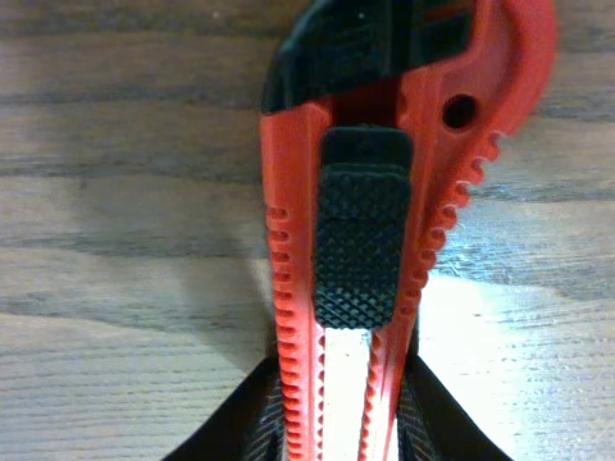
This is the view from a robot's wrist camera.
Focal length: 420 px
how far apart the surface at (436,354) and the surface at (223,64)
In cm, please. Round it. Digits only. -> 7
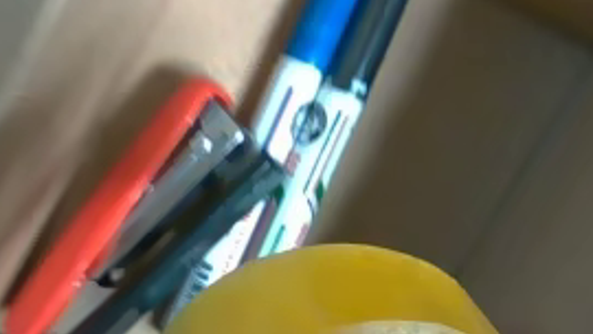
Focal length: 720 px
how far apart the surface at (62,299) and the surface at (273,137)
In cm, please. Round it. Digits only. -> 8
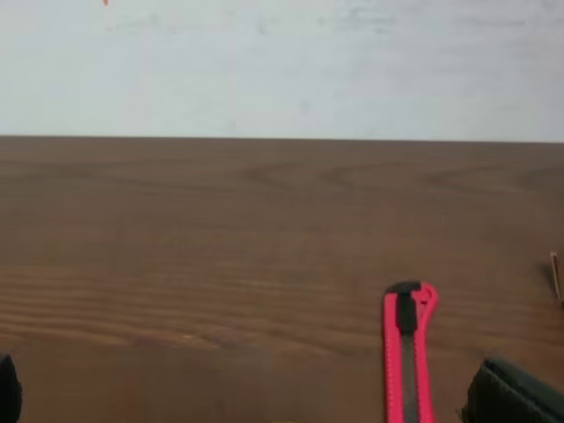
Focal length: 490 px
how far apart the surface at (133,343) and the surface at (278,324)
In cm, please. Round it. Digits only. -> 10
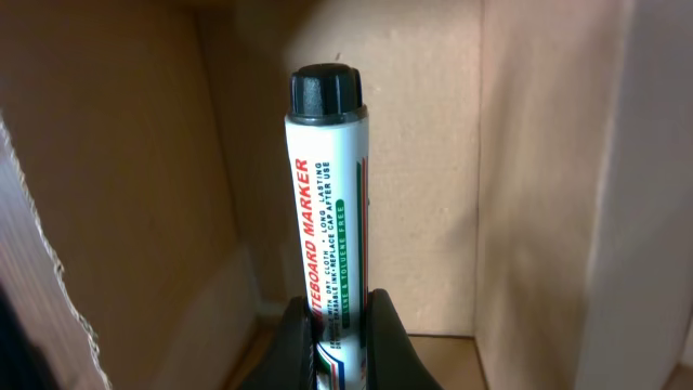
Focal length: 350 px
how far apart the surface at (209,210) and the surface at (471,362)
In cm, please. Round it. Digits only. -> 16
